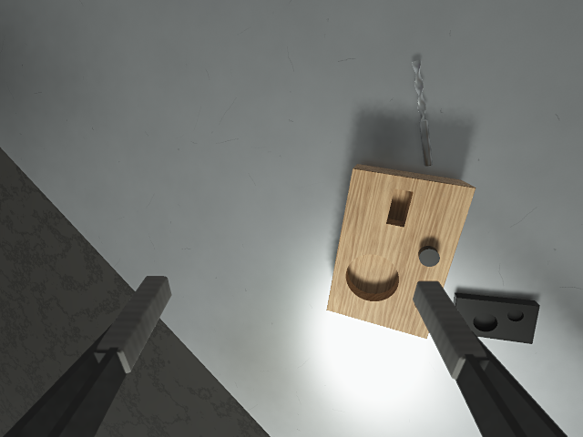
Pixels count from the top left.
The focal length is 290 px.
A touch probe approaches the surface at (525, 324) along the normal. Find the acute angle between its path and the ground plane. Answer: 89 degrees.
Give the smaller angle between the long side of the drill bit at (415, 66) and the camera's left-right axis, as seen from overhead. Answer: 77 degrees.
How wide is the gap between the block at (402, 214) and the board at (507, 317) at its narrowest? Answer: 22 millimeters.
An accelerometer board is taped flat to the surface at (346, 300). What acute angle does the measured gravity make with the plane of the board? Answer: 90 degrees.
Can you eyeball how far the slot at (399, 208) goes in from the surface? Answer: 18 millimeters.
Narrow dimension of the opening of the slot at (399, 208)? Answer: 14 millimeters.
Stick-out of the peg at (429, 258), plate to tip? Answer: 7 millimeters.
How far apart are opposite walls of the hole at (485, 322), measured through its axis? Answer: 19 millimeters.
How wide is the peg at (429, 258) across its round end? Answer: 14 millimeters.
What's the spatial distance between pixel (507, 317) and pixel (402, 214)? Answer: 132 millimeters.
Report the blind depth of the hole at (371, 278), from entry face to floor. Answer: 13 millimeters.
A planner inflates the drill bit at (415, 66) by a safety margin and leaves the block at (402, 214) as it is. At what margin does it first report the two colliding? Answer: 7 millimeters.
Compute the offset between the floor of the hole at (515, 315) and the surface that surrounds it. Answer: 3 millimeters.
